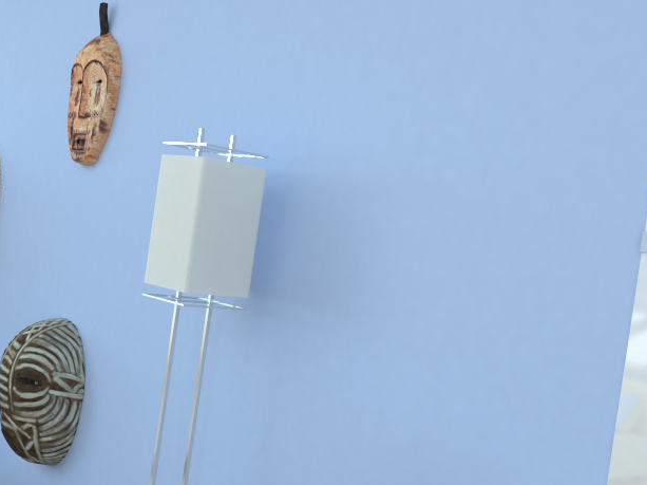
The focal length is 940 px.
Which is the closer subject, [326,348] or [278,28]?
[326,348]

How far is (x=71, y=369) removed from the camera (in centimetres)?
282

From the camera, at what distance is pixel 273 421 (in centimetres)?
217

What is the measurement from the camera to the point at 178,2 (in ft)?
8.72

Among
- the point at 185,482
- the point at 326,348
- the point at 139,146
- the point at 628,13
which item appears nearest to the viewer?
the point at 628,13

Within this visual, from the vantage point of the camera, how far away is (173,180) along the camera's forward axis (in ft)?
6.97

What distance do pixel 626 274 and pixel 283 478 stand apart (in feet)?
3.14

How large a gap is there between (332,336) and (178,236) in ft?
1.34

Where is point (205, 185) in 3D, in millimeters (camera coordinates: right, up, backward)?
(-259, 125, -2052)

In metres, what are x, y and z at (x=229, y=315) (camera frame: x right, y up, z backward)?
(-0.23, -0.18, -2.34)

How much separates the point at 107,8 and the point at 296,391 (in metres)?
1.47

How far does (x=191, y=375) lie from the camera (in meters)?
2.43

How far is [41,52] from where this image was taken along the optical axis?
3298mm

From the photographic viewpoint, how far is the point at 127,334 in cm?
268

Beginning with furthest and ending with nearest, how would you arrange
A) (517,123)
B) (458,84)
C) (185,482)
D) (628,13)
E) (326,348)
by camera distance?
(185,482), (326,348), (458,84), (517,123), (628,13)

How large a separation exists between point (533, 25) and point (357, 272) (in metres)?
0.63

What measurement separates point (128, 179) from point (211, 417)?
812 millimetres

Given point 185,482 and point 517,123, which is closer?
point 517,123

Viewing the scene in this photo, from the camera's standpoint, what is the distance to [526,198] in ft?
5.61

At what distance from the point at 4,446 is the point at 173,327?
4.60 feet

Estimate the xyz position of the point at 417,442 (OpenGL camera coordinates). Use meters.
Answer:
(0.18, -0.39, -1.84)

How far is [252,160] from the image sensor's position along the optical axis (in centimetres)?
233

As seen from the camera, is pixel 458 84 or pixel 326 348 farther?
pixel 326 348
